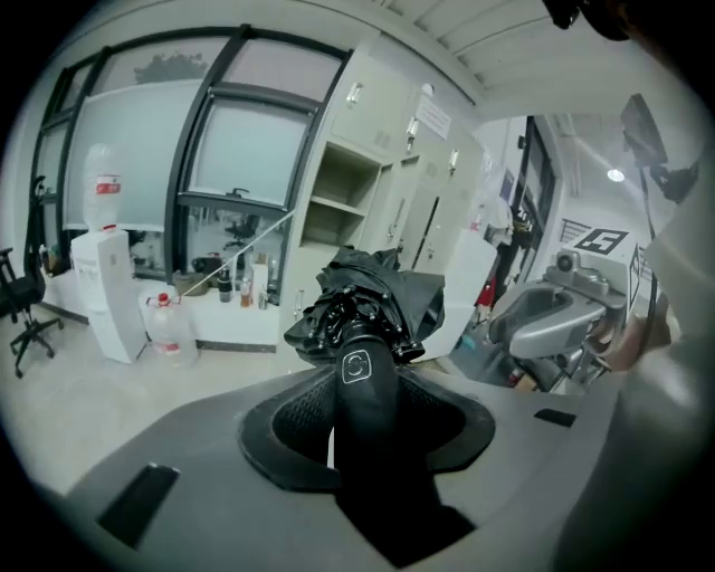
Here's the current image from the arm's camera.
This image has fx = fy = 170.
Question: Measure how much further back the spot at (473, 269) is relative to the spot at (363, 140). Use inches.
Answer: approx. 20.3 inches

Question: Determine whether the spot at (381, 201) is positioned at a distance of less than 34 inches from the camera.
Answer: yes

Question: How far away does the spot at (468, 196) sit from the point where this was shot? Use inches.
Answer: approx. 32.7 inches

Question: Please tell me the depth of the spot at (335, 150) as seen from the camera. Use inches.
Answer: approx. 21.9 inches

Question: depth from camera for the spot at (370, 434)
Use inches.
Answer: approx. 3.0 inches

